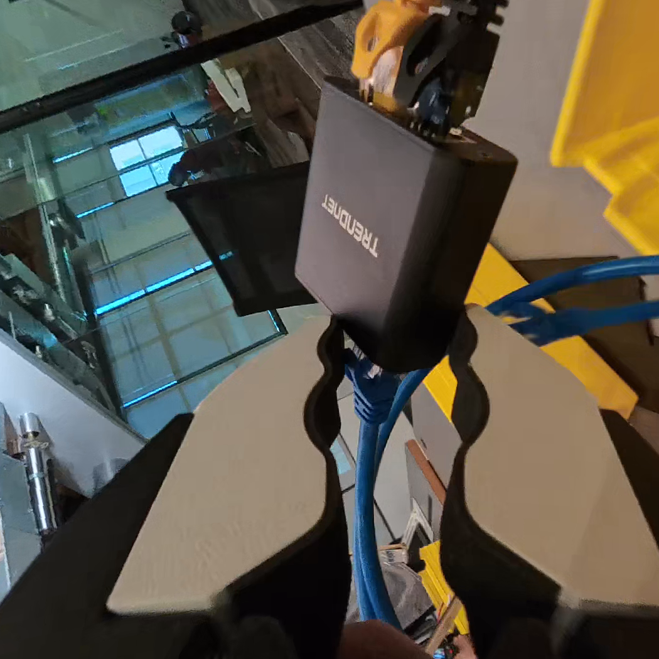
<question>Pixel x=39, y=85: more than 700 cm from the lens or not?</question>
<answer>Nope.</answer>
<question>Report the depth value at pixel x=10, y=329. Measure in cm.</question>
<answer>Around 432.3 cm.</answer>
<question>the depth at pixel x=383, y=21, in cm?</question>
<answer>Around 10.6 cm.</answer>
